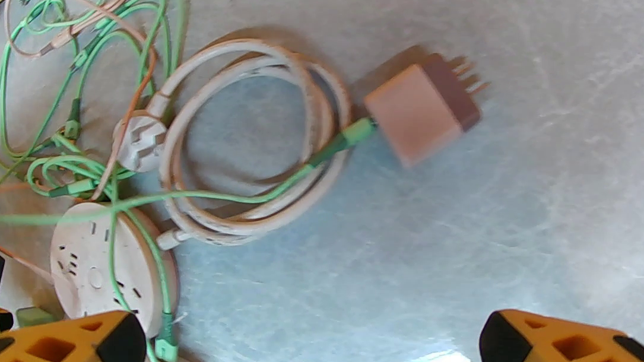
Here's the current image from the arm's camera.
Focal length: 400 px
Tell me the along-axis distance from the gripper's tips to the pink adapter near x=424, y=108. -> About 10.6 centimetres along the axis.
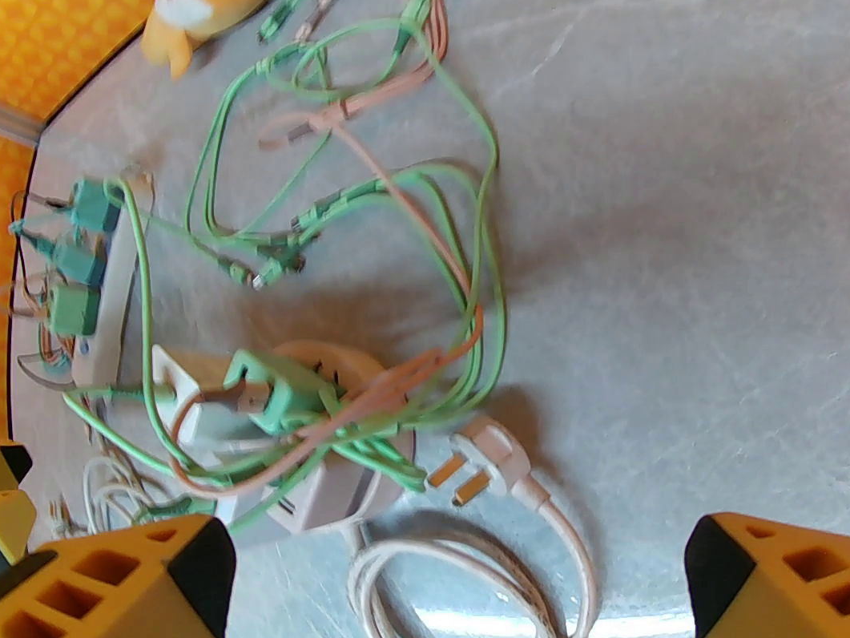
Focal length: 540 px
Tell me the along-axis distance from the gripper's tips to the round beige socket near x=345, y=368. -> About 13.4 centimetres along the axis.
